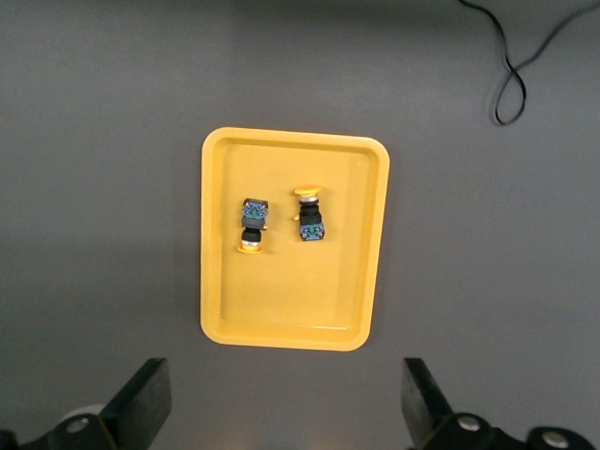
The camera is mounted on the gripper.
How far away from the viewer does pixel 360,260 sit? Approx. 24.4 in
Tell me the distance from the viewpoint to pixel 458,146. Approx. 23.0 in
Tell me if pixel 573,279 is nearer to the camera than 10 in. No
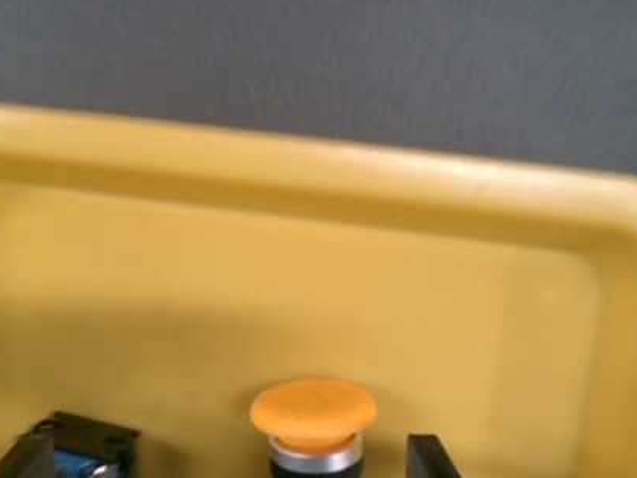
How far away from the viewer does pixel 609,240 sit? Approx. 7.5 in
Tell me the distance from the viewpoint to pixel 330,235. Approx. 8.1 in
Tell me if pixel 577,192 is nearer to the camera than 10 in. Yes
